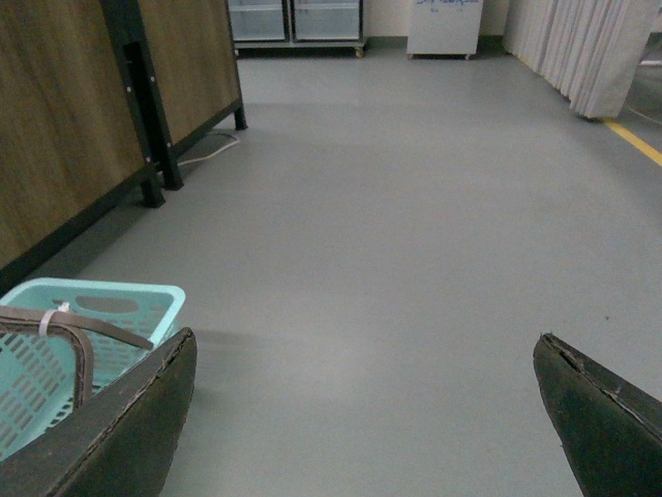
In this photo, of the surface at [83, 28] and the surface at [620, 431], the more distant one is the surface at [83, 28].
In this photo, of the surface at [635, 415] and the surface at [173, 299], the one closer to the camera is the surface at [635, 415].
The z-distance from the camera to the surface at [639, 467] is 7cm.
The 3D distance between the surface at [173, 299] and the surface at [635, 415] comes to 63cm.
